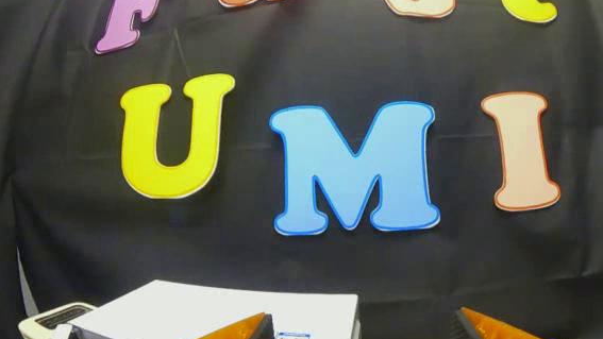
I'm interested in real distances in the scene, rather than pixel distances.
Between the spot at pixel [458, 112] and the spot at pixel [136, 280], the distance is 88.8 cm.
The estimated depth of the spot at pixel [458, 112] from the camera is 67.3 cm.
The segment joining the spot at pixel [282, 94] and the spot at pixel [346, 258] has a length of 42.3 cm.
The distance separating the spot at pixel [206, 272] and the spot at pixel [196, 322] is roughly 29.9 cm.
